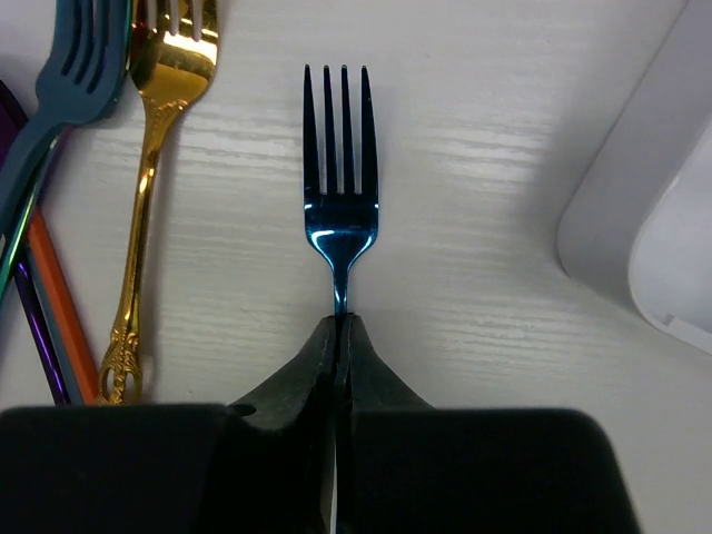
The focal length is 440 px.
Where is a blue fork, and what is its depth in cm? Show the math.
Location: (339, 219)
Opposite edges: (303, 191), (377, 190)
Size in pixels = √((377 − 303)² + (191 − 190)²) = 74 px
True size ≈ 2.3 cm
Depth = focal length × true size / size in pixels = 440 × 2.3 / 74 = 13.7 cm
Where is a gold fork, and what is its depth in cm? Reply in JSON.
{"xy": [171, 63], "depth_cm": 13.2}
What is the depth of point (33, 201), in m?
0.139
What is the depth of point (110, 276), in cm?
15.0
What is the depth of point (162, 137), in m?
0.137
